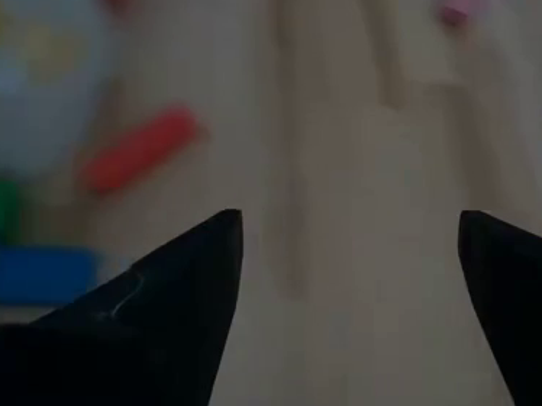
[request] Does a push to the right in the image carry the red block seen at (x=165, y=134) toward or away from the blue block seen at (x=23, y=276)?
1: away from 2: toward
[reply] 1
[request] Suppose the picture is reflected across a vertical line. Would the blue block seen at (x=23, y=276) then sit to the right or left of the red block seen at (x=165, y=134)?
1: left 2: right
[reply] 2
